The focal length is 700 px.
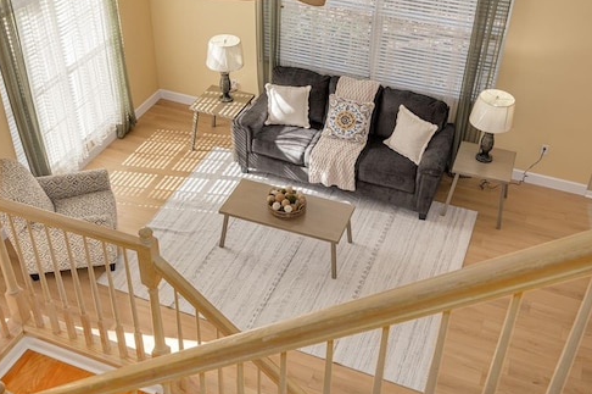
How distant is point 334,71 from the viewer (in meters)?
7.24

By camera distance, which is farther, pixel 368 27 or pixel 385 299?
pixel 368 27

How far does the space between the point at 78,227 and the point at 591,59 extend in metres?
4.81

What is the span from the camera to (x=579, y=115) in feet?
21.4

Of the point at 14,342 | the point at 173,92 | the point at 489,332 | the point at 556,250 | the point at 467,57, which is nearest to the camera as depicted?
the point at 556,250

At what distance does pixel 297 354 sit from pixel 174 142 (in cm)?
313

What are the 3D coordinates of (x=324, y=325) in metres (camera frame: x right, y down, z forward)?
(0.06, 0.27, 1.48)

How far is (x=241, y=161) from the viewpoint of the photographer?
705 centimetres

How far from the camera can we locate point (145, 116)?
26.0ft

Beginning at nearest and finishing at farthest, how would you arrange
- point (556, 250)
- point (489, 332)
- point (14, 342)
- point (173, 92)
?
1. point (556, 250)
2. point (14, 342)
3. point (489, 332)
4. point (173, 92)

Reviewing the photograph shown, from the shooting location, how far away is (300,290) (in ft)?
18.9

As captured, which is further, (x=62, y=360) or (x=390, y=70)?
(x=390, y=70)

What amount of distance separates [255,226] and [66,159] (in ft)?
6.28

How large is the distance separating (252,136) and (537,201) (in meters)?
2.82

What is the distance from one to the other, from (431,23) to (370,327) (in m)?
5.58

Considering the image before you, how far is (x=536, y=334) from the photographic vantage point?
5.45 m

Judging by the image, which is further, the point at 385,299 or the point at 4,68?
the point at 4,68

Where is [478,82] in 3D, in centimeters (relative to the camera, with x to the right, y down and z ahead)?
(170, -107, 660)

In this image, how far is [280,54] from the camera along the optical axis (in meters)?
7.35

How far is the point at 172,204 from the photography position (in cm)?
666

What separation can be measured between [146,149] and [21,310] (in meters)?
3.57

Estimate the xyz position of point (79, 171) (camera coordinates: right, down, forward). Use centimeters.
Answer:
(-201, -24, 649)

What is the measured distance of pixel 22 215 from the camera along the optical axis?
350 cm
